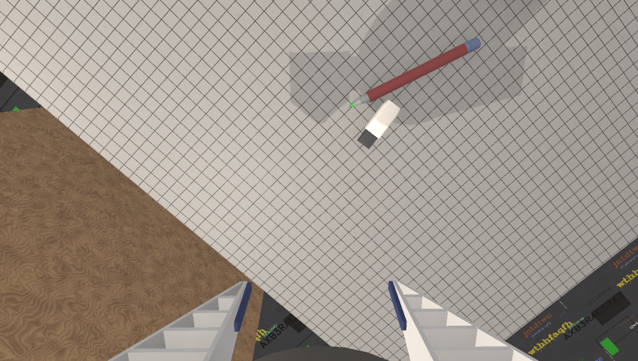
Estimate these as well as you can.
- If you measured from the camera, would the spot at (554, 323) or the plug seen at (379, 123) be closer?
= plug seen at (379, 123)
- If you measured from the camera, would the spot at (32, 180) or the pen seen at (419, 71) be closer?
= pen seen at (419, 71)
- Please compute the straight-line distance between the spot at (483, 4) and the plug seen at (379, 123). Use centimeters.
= 12.3
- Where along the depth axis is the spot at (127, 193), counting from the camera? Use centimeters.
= 90.1
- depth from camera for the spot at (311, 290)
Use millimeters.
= 357
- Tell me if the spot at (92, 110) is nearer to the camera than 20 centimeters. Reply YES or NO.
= NO
